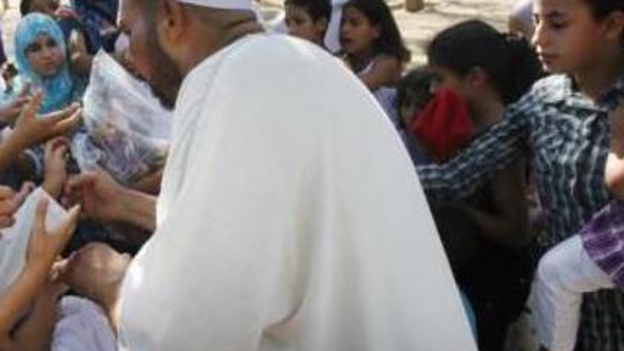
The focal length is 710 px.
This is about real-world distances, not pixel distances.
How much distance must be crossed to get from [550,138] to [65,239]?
139 centimetres

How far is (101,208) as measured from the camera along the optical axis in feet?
6.84

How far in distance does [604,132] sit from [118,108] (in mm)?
1510

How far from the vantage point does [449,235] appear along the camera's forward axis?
2.55m

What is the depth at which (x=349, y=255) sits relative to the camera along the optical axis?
55.6 inches

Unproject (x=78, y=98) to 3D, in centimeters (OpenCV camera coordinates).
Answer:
(-124, -41, 359)

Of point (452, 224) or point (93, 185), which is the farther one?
point (452, 224)

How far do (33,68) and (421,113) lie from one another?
1.95 metres

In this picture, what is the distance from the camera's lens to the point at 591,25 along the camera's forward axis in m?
2.05

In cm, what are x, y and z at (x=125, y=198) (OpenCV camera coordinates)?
(-57, 7, 208)

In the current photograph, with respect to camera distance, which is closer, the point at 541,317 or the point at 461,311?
the point at 461,311

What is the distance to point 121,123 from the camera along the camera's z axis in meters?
2.40

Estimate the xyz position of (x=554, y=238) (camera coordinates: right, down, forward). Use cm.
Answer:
(72, 19, 227)

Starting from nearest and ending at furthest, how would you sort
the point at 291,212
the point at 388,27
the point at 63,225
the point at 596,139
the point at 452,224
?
the point at 291,212 → the point at 63,225 → the point at 596,139 → the point at 452,224 → the point at 388,27

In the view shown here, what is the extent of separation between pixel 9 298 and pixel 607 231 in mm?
1497

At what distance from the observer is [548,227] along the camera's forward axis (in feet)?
7.52

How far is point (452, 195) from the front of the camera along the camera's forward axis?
243cm

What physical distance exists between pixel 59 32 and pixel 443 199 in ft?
7.19

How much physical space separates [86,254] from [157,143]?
0.66 meters

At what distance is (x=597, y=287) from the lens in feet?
6.52

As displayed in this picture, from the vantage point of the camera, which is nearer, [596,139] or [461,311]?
[461,311]

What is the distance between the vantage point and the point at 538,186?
7.45ft

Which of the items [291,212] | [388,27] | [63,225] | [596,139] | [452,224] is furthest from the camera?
[388,27]
